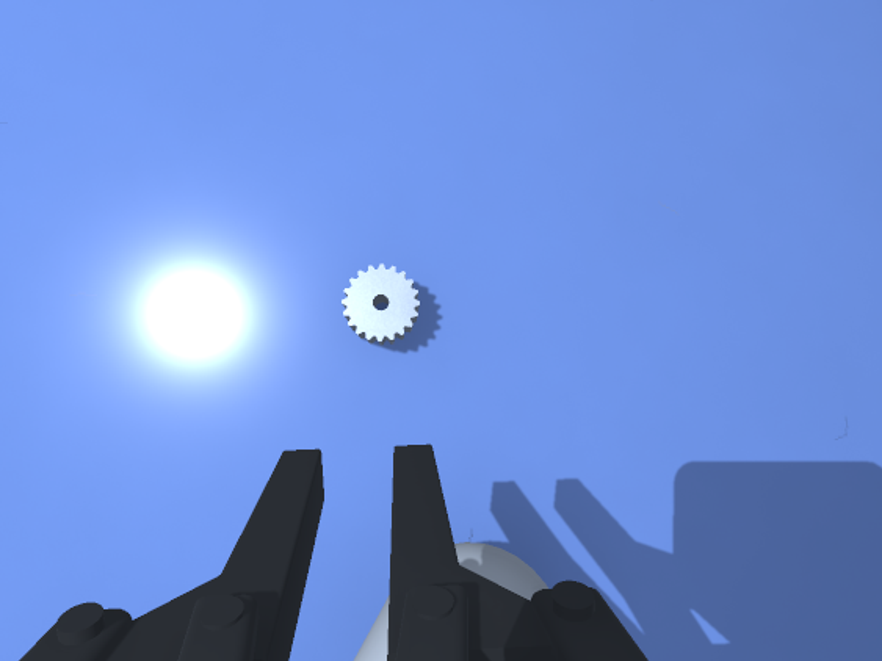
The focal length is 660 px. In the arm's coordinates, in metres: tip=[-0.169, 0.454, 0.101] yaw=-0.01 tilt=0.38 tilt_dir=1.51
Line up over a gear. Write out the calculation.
Gear: at (381, 320)
Where the gripper would land: (379, 429)
Error right in the image ≈ 0.002 m
Error up in the image ≈ 0.037 m
Image right, in the arm's axes = (cos(yaw), sin(yaw)) = (cos(-0.01), sin(-0.01)) = (1.000, -0.010)
Image up, in the arm's axes = (-sin(yaw), cos(yaw)) = (0.010, 1.000)
Move = error right * image right + error up * image up = 0.002 * (1.000, -0.010) + 0.037 * (0.010, 1.000) = (0.002, 0.037) m
New position = tip + move = (-0.169, 0.454) + (0.002, 0.037) = (-0.167, 0.491) m
Distance to move = sqrt(0.002^2 + 0.037^2) = 0.037 m
Lined up already (within 0.02 m)? 0.037 >= 0.02, so no
